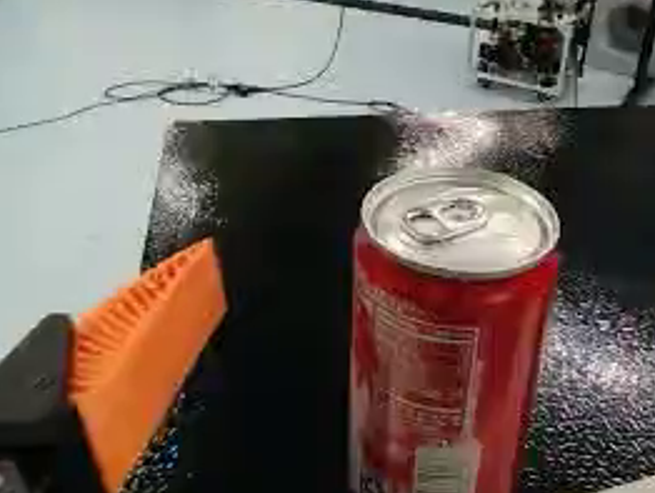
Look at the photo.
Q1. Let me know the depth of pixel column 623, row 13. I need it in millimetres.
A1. 3040 millimetres from the camera.

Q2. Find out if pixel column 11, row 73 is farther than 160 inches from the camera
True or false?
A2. False

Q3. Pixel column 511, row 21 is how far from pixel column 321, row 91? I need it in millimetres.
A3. I'd say 1001 millimetres.

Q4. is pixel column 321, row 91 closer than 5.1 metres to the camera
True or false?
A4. True

